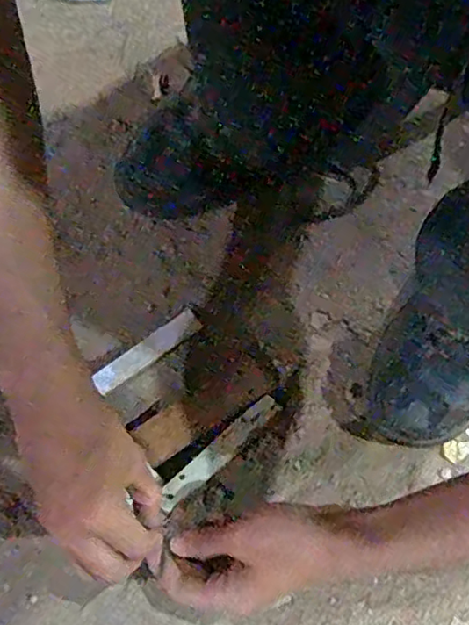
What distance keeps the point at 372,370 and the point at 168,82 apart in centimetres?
33.9

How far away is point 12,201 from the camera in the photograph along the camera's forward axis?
541 millimetres

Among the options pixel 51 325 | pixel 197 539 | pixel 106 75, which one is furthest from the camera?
pixel 106 75

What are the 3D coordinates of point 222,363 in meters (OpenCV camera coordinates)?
(-0.010, 0.044, 0.497)

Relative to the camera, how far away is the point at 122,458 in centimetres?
46.2

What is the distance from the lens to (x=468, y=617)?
43.9cm

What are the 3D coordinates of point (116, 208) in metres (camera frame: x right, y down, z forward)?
(-0.105, -0.092, 0.527)

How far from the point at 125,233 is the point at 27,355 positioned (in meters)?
0.13

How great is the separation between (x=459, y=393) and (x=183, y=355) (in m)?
0.22

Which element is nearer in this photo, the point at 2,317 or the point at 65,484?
the point at 65,484

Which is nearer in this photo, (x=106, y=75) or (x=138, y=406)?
(x=138, y=406)

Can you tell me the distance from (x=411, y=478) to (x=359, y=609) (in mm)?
107

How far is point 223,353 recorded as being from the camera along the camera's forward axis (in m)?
0.50

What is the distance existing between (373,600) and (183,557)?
154mm

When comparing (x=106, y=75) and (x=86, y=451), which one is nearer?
(x=86, y=451)

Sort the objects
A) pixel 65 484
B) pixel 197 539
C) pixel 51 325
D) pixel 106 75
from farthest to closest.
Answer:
1. pixel 106 75
2. pixel 51 325
3. pixel 65 484
4. pixel 197 539

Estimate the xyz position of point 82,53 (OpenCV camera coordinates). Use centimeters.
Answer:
(-15.2, -25.9, 60.0)

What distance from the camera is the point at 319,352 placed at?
50.0 centimetres

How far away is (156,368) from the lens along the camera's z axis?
487 mm

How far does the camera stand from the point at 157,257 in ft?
1.71

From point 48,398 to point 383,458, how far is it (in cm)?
27.7

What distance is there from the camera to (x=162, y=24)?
603 mm

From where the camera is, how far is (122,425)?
47.1 cm
